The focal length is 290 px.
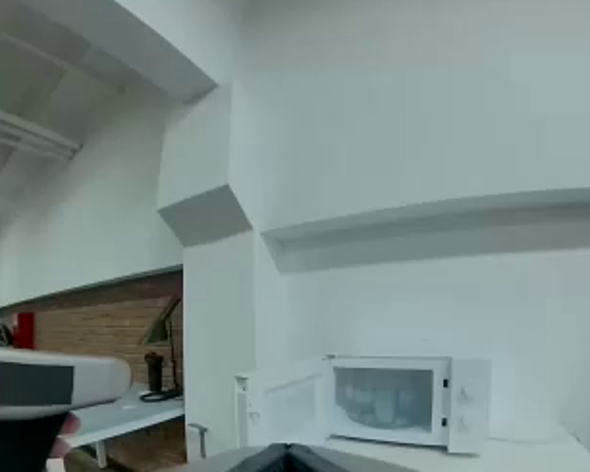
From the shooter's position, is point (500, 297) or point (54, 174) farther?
point (54, 174)

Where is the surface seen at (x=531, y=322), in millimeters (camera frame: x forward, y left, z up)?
(756, -767, -247)

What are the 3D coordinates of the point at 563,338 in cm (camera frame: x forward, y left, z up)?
(69.1, -86.6, -28.3)

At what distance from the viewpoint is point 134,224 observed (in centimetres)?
164.1

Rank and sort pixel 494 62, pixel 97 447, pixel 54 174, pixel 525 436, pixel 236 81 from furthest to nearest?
pixel 54 174 → pixel 97 447 → pixel 236 81 → pixel 494 62 → pixel 525 436

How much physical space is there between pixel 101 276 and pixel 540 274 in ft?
7.50

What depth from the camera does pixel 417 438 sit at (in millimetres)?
603

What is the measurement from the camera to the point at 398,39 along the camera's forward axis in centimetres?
105.2

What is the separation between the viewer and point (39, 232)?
8.337ft

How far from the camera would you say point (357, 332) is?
3.324 ft

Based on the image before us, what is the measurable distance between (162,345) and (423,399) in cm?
140.5

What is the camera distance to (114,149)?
6.622 feet

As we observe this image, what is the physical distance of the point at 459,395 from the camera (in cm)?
56.2

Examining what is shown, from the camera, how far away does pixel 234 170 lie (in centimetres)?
108.5

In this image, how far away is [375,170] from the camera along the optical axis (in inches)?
38.22

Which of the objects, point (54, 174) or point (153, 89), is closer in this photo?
point (153, 89)

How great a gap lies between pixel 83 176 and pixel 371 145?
2371 millimetres

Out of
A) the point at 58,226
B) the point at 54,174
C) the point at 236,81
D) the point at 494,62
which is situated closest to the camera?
the point at 494,62

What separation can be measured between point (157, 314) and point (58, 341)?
1.61 m

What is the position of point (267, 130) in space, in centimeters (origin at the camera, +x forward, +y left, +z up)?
(123.6, 11.7, 45.1)

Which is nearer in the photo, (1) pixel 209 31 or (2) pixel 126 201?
(1) pixel 209 31

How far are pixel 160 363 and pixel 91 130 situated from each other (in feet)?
7.51

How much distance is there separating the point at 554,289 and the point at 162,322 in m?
1.60
